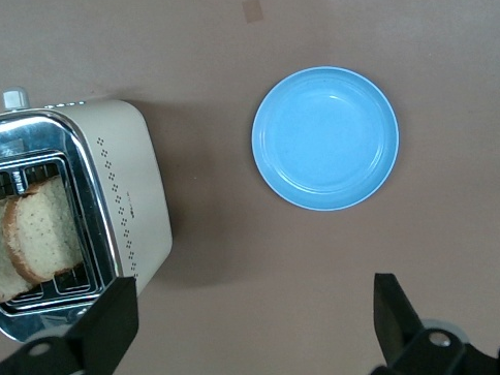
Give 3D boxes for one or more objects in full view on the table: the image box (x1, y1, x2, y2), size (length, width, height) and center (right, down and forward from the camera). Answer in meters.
blue plate: [252, 66, 399, 211], [0.194, 0.194, 0.017], [0.105, -0.066, 0.547] m

